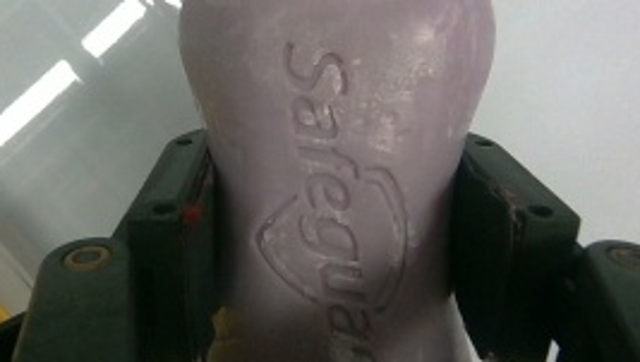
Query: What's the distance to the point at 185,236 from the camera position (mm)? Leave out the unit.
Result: 71
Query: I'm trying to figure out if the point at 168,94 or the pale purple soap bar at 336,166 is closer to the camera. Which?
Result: pale purple soap bar at 336,166
